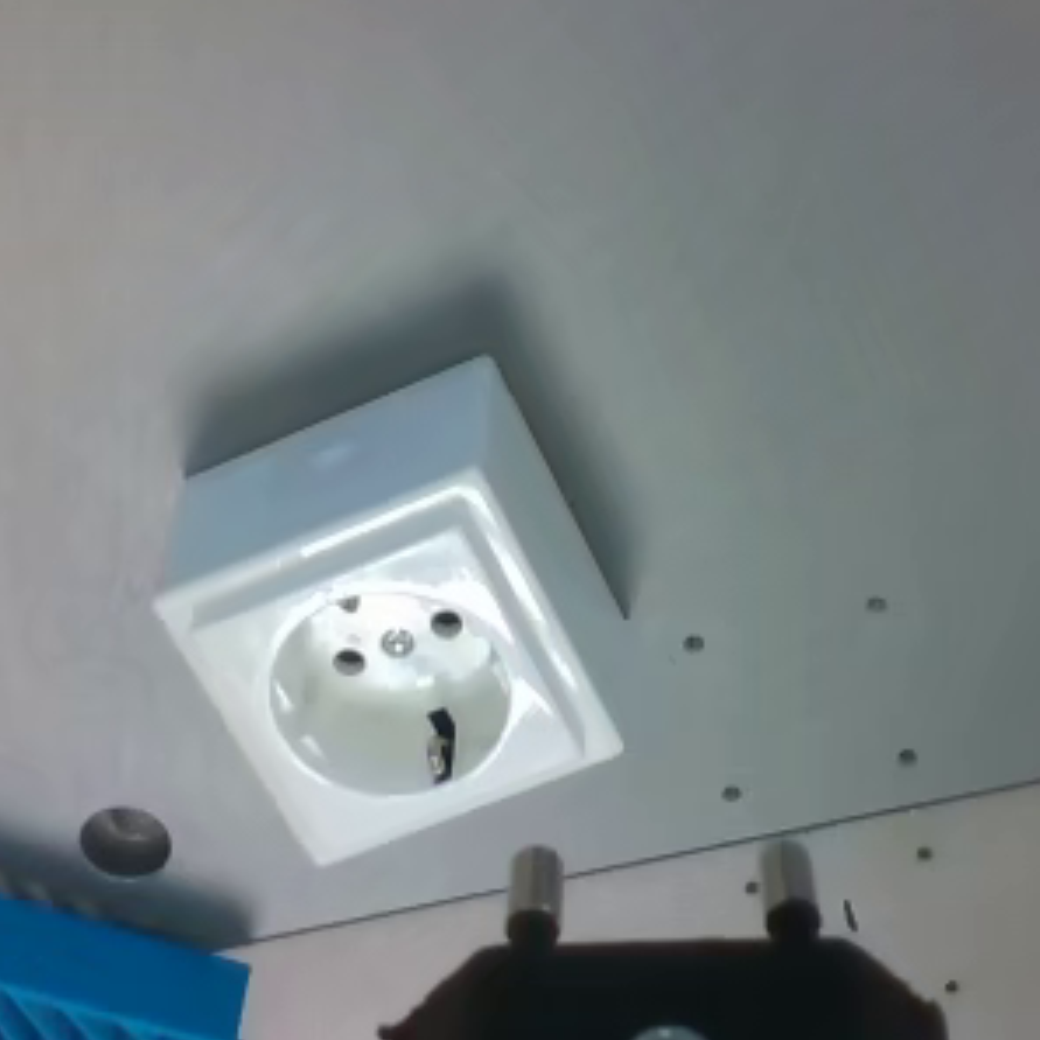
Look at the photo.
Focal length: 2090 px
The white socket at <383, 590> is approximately 3 inches in width.
